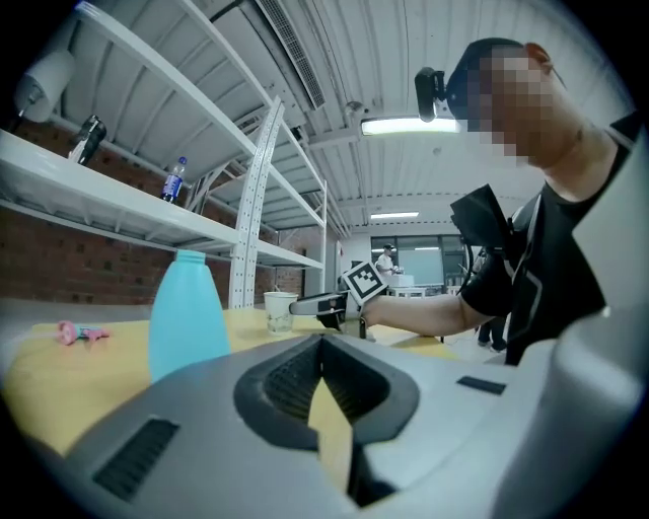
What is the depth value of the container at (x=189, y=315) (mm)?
88 mm.
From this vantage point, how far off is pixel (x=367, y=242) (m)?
The depth is 5.239 m.
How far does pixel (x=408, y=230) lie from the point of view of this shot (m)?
The camera is 4.883 m from pixel (x=408, y=230).
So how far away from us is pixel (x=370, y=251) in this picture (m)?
The depth is 5.220 m.
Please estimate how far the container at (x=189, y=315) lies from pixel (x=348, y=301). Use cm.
Estimated: 23.5 cm.
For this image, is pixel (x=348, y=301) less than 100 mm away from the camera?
no
